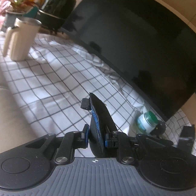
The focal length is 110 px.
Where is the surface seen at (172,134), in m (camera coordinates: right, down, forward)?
(0.414, 0.197, 0.507)

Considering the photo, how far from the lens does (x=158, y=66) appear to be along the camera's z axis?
420 millimetres

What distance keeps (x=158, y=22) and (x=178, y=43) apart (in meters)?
0.118

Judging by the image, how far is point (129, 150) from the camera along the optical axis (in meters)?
0.070

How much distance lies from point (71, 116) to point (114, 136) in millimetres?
177

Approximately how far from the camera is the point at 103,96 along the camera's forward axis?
36.9cm

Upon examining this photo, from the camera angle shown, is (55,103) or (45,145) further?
(55,103)

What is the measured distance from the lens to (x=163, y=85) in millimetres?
429

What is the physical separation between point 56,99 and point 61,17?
1.999ft

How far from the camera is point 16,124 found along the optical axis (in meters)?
0.162

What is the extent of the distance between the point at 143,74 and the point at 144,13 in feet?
0.925

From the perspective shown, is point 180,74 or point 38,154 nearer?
point 38,154

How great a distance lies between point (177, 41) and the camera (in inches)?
13.37

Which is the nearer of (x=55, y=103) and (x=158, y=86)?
(x=55, y=103)

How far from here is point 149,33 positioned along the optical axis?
39.1cm

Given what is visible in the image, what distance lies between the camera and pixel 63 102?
27.6 cm

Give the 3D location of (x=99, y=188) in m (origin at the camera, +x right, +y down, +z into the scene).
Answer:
(0.001, 0.041, 0.039)
